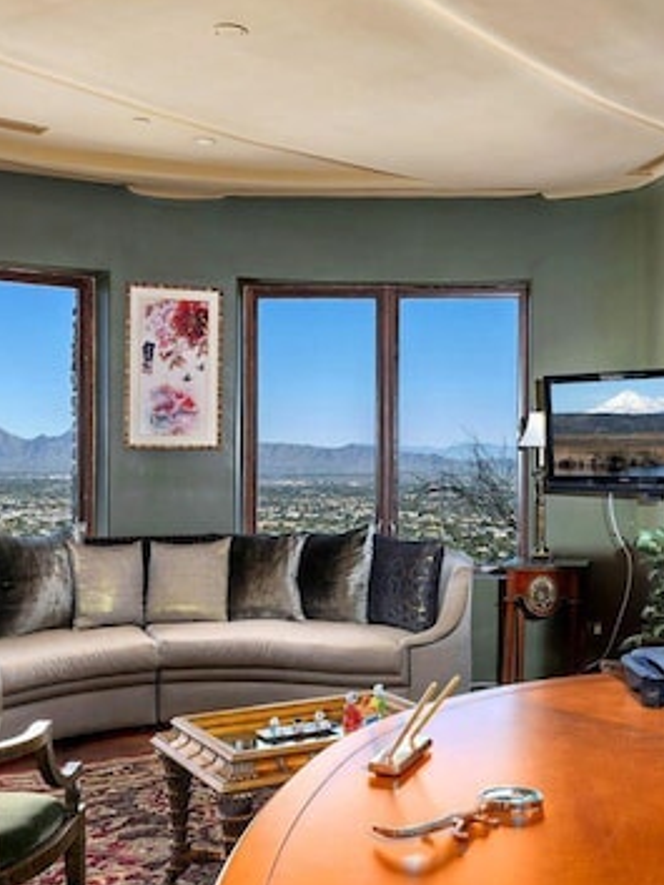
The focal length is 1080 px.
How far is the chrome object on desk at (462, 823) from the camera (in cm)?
166.8
